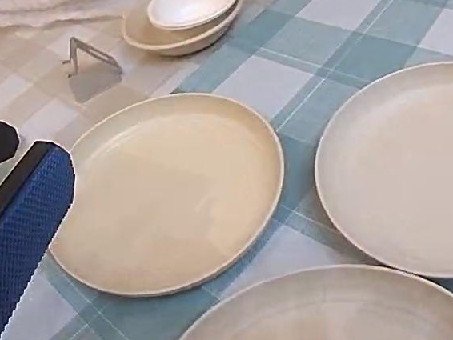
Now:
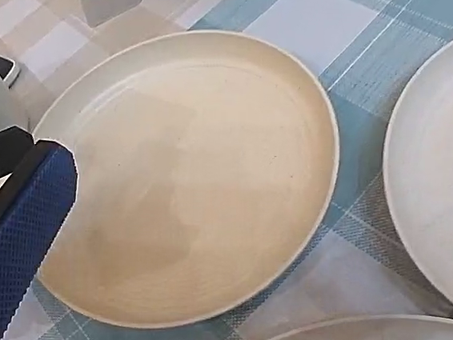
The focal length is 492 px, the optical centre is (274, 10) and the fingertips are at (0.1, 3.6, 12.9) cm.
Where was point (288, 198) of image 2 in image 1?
[246, 204]
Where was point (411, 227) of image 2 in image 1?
[345, 219]
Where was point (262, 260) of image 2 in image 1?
[231, 244]
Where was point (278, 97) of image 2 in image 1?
[237, 137]
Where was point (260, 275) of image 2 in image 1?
[226, 256]
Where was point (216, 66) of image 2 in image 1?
[187, 120]
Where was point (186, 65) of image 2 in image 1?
[162, 121]
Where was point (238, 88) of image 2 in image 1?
[208, 133]
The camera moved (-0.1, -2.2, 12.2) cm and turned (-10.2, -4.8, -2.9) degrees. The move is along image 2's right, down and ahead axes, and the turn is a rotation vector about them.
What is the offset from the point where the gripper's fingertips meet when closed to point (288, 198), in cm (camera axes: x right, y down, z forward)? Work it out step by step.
Same point in image 1: (246, 204)
Lens distortion: large, but it has little effect on this depth
Corrected for the turn = (246, 204) rotated by (10.2, 4.8, 2.9) degrees = (281, 108)
Parallax in y = 108 - 198 = -90 px
Pixels from centre = 108 - 10 = 98 px
Depth = (focal length * move down - pixels from centre * move ahead) / parallax = (492 * (-2.2) - 98 * 12.2) / (-90) = (-1082.4 - 1195.6) / (-90) = -2278 / (-90) = 25.3 cm
Right of the camera: about 0.8 cm
Down from the camera: about 10.2 cm
Offset = (right, down, depth) - fingertips = (0.8, 10.2, 25.3) - (0.1, 3.6, 12.9) = (0.7, 6.6, 12.4) cm
Between the fingers? no
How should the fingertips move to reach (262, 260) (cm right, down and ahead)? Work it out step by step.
Same point in image 1: (231, 244)
Lens distortion: large, but it has little effect on this depth
Corrected for the turn = (231, 244) rotated by (10.2, 4.8, 2.9) degrees = (265, 142)
Parallax in y = 142 - 260 = -118 px
Pixels from centre = 142 - 10 = 132 px
Depth = (focal length * move down - pixels from centre * move ahead) / parallax = (492 * (-2.2) - 132 * 12.2) / (-118) = (-1082.4 - 1610.4) / (-118) = -2692.8 / (-118) = 22.8 cm
Right of the camera: about -0.6 cm
Down from the camera: about 12.8 cm
Offset = (right, down, depth) - fingertips = (-0.6, 12.8, 22.8) - (0.1, 3.6, 12.9) = (-0.7, 9.2, 9.9) cm
Between the fingers? no
